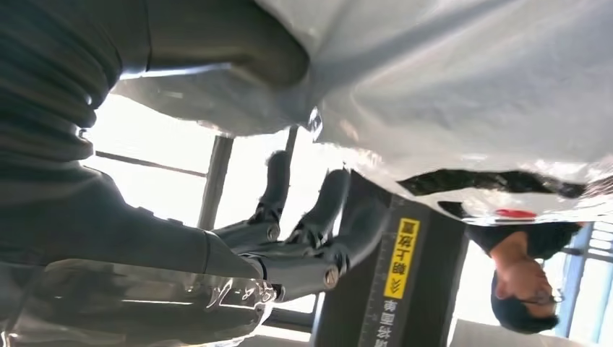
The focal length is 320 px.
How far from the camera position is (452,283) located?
0.441 metres
